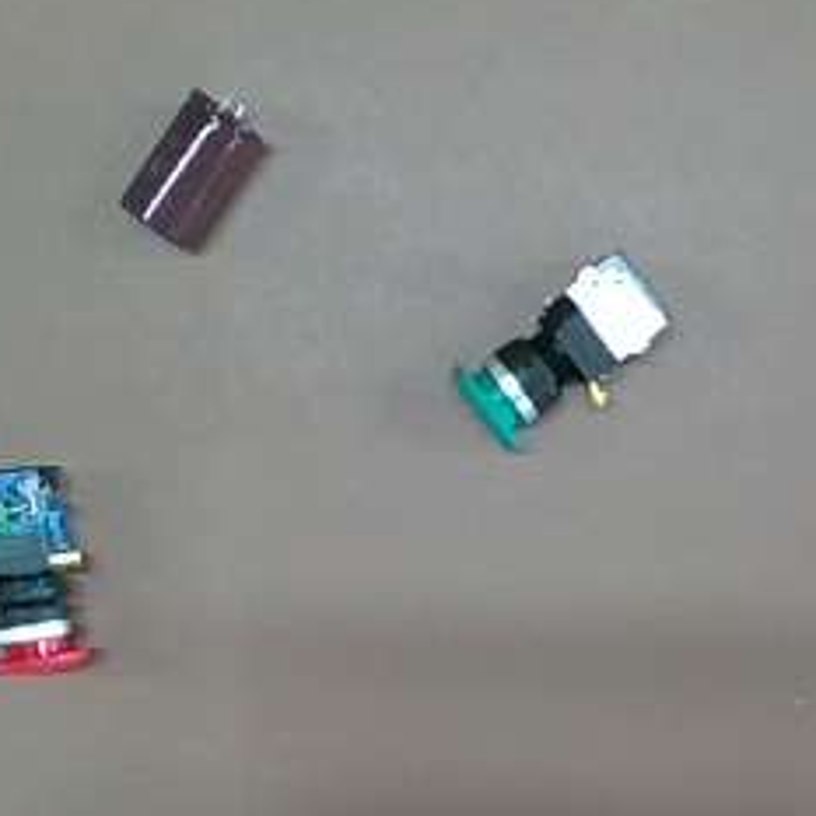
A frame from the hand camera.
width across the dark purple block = 3 cm
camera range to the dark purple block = 49 cm
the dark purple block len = 5 cm
